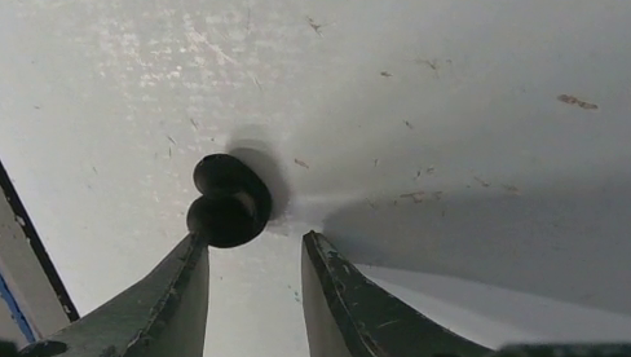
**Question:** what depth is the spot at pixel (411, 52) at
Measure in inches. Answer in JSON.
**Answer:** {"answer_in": 4.3}

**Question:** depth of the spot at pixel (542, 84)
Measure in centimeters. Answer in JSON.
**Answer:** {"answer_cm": 10.0}

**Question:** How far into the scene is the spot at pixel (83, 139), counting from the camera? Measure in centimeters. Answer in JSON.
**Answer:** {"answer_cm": 18.4}

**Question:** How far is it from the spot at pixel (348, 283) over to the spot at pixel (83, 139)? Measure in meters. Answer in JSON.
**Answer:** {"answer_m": 0.121}

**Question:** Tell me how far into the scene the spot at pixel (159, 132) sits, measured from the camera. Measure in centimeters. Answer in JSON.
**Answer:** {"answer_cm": 16.1}

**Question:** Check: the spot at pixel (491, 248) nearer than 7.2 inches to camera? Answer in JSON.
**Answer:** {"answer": true}

